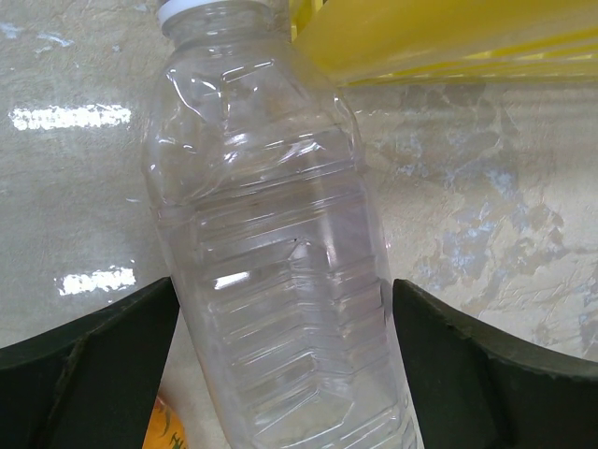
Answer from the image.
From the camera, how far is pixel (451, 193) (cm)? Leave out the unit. 22.7
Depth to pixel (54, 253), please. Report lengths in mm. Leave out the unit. 174
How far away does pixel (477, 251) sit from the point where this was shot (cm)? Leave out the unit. 24.2
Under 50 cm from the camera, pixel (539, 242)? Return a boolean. true
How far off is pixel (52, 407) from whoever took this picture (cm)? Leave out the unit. 7.2
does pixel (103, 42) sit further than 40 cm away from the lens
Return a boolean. false
